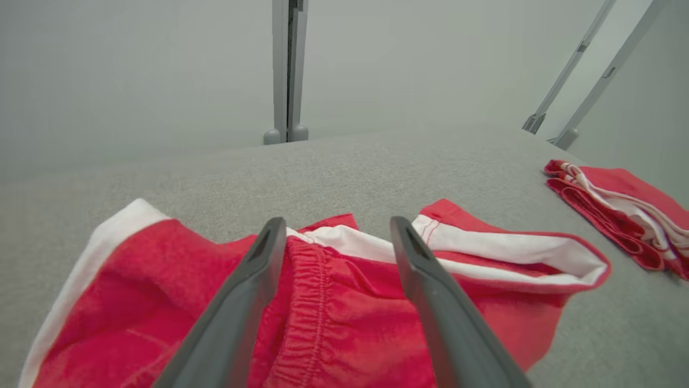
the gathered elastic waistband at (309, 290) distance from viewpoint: 12.6cm.
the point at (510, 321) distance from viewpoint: 13.9cm.
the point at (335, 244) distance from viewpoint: 15.8cm.
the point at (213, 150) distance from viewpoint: 53.3cm.
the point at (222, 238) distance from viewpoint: 19.4cm.
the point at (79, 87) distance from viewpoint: 37.2cm.
